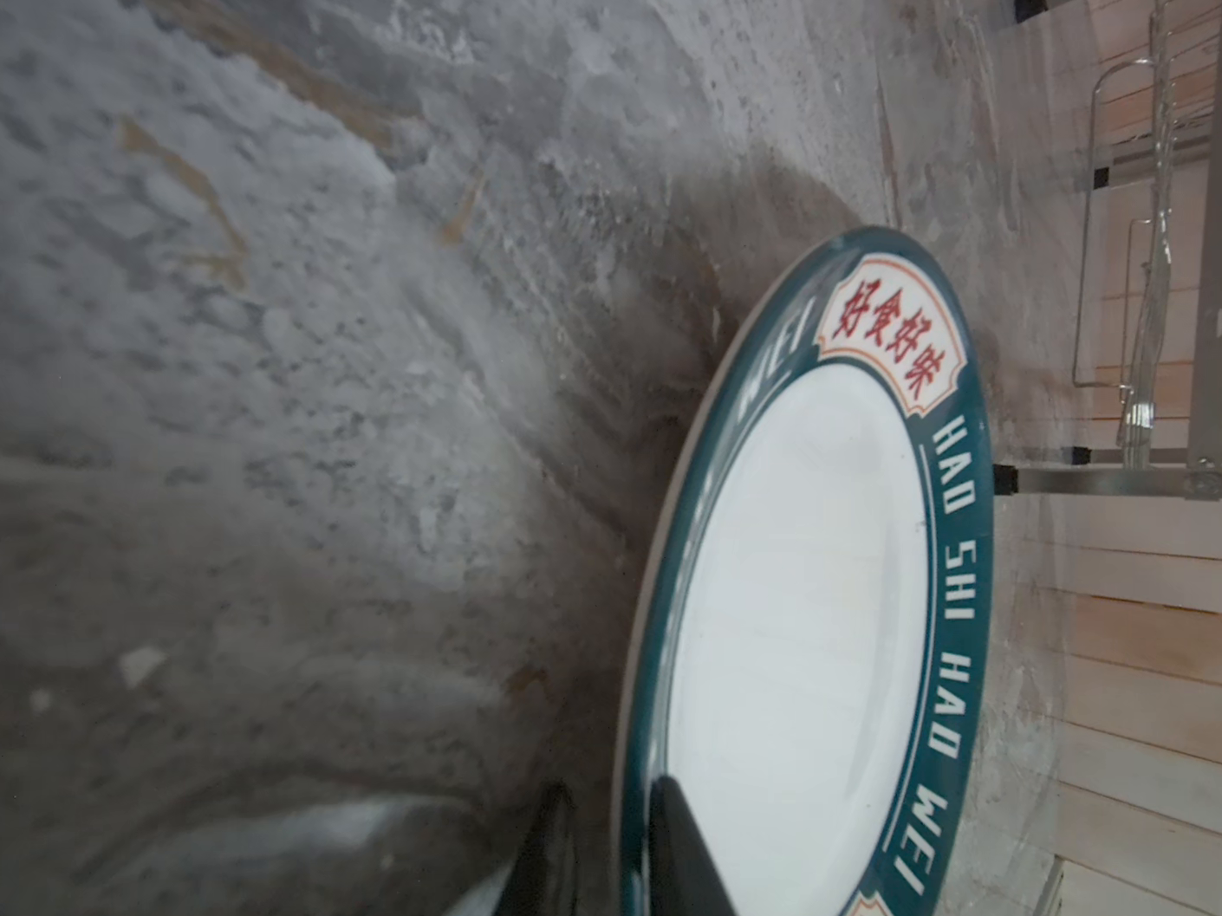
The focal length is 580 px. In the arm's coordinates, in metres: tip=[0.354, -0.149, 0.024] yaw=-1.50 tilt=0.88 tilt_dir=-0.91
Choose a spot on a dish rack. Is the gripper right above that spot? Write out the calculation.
Dish rack: pixel (1204, 470)
Going straight down, the gripper lands at: (558, 789)
Offset right in the image ≈ 0.296 m
Offset up in the image ≈ 0.050 m
Image right, in the arm's axes = (cos(yaw), sin(yaw)) = (cos(-1.50), sin(-1.50)) = (0.071, -0.997)
Image up, in the arm's axes = (-sin(yaw), cos(yaw)) = (0.997, 0.071)
Move = offset right × image right + offset up × image up = 0.296 × (0.071, -0.997) + 0.050 × (0.997, 0.071) = (0.071, -0.292) m
New position = tip + move = (0.354, -0.149) + (0.071, -0.292) = (0.425, -0.441) m
Length of the move = √(0.071² + (-0.292)²) = 0.301 m
Lined up (within 0.02 m)? 0.301 ≥ 0.02, so no
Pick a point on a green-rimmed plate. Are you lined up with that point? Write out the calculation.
Green-rimmed plate: pixel (811, 621)
Going straight down, the gripper lands at: (558, 789)
Offset right in the image ≈ 0.085 m
Offset up in the image ≈ 0.013 m
Image right, in the arm's axes = (cos(yaw), sin(yaw)) = (cos(-1.50), sin(-1.50)) = (0.071, -0.997)
Image up, in the arm's axes = (-sin(yaw), cos(yaw)) = (0.997, 0.071)
Move = offset right × image right + offset up × image up = 0.085 × (0.071, -0.997) + 0.013 × (0.997, 0.071) = (0.019, -0.084) m
New position = tip + move = (0.354, -0.149) + (0.019, -0.084) = (0.373, -0.233) m
Length of the move = √(0.019² + (-0.084)²) = 0.086 m
Lined up (within 0.02 m)? 0.086 ≥ 0.02, so no
